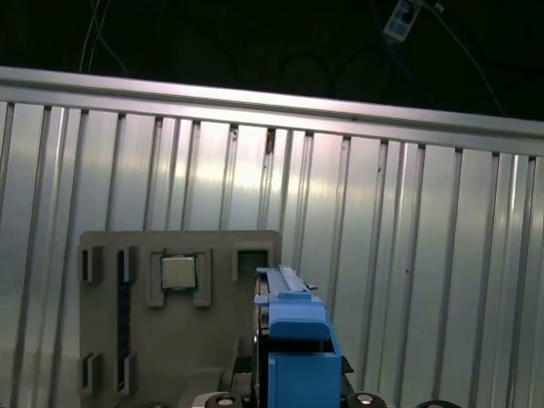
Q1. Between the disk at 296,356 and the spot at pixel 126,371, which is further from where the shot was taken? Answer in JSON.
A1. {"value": "spot at pixel 126,371"}

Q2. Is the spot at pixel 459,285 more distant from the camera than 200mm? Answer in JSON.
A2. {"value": true}

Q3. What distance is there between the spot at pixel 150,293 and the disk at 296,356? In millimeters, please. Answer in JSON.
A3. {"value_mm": 312}

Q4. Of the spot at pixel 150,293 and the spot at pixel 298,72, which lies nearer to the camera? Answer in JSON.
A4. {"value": "spot at pixel 150,293"}

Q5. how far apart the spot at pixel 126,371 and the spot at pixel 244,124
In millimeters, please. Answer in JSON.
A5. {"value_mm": 280}

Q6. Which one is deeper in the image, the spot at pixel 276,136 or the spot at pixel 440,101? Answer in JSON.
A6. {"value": "spot at pixel 440,101"}

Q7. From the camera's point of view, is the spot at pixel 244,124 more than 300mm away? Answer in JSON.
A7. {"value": true}

